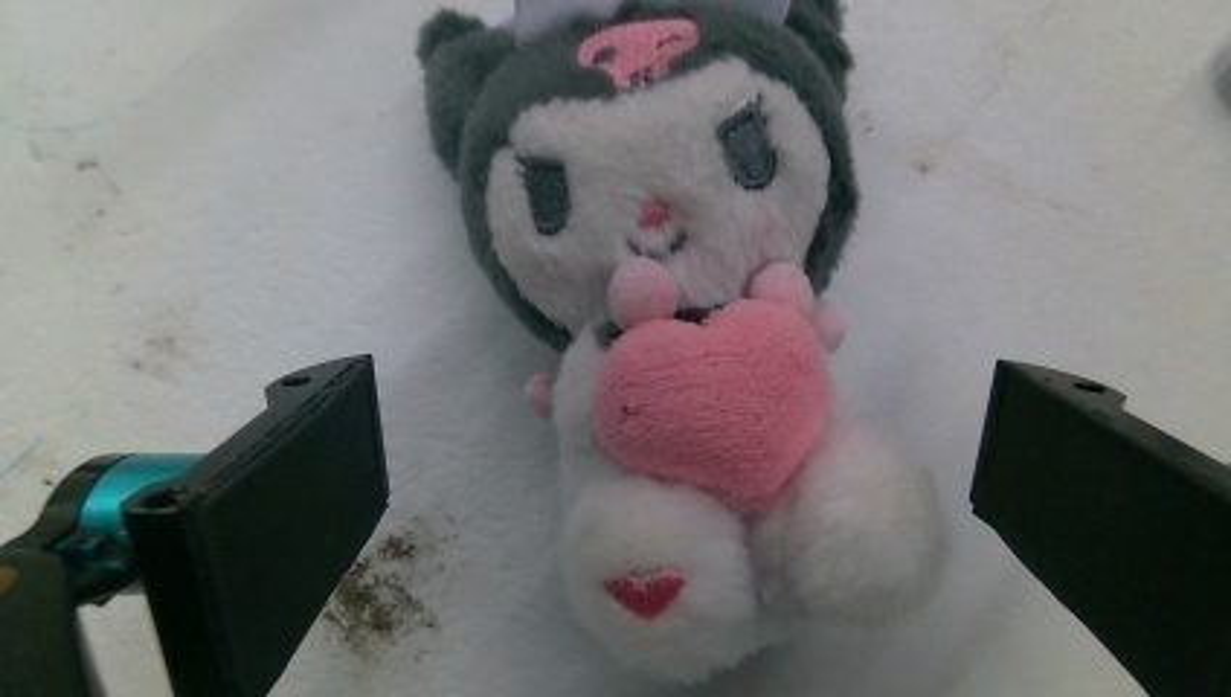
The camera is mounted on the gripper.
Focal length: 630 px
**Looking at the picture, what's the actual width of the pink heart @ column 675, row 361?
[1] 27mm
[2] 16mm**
1

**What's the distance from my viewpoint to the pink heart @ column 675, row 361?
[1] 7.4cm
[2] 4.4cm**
1

